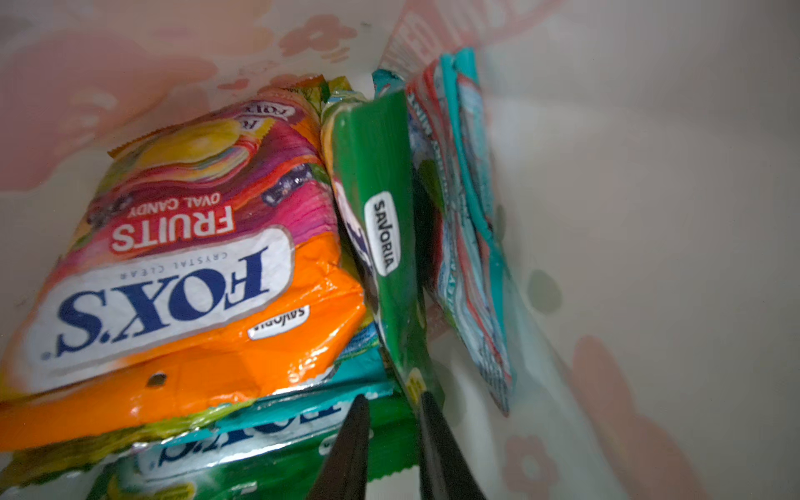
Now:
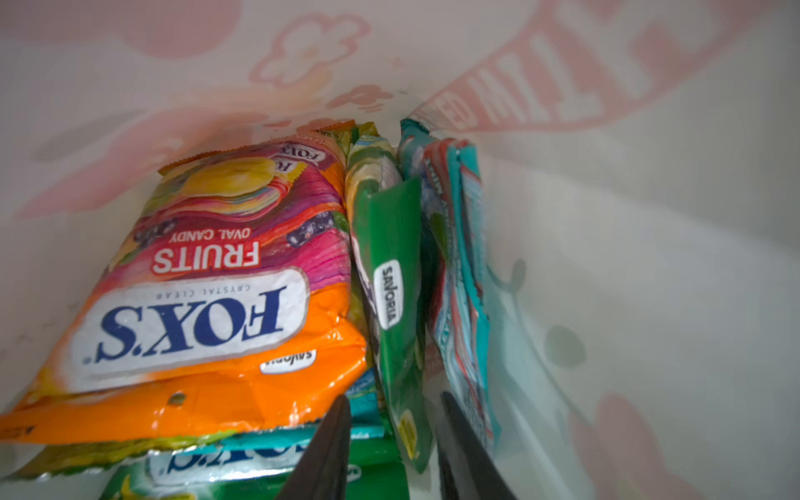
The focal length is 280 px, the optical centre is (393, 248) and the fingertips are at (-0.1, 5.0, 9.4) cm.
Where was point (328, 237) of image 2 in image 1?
[308, 189]
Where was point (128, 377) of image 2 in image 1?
[97, 367]
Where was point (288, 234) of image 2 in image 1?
[264, 193]
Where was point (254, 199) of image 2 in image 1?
[220, 162]
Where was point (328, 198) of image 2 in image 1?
[303, 151]
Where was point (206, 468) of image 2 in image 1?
[202, 454]
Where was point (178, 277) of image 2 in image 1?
[143, 253]
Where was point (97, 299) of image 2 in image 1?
[51, 289]
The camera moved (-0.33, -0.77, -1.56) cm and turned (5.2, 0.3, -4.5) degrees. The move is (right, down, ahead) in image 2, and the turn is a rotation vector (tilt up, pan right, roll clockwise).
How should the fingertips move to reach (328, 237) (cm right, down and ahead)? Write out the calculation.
In image 1: (308, 189)
Lens distortion: small, but non-square pixels can throw off triangulation
Estimated depth ≈ 12.8 cm
Right of the camera = (x − centre x) × depth / focal length = (328 − 393) × 12.8 / 280 = -3.0 cm
Down from the camera = (y − centre y) × depth / focal length = (237 − 248) × 12.8 / 280 = -0.5 cm
From the fingertips = (right, down, depth) − fingertips = (-3.0, -0.5, 12.8) − (-0.1, 5.0, 9.4) = (-2.9, -5.5, 3.4) cm
Between the fingers? no
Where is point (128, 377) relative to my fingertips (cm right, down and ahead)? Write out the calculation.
In image 1: (97, 367)
Lens distortion: small
Without the rotation = (97, 367) rotated by (-5.2, -0.3, 4.5) degrees = (72, 374)
Disparity in x = 72 − 128 = -56 px
Pixels from centre = 72 − 393 = -321 px
Depth = (focal length × move right − pixels from centre × move ahead) / disparity = (280 × (-0.33) − (-321) × (-1.56)) / (-56) = (-92.4 − 500.76) / (-56) = -593.16 / (-56) = 10.6 cm
Right of the camera ≈ -10.1 cm
Down from the camera ≈ 4.6 cm
From the fingertips = (right, down, depth) − fingertips = (-10.1, 4.6, 10.6) − (-0.1, 5.0, 9.4) = (-10.0, -0.4, 1.2) cm
Between the fingers? no
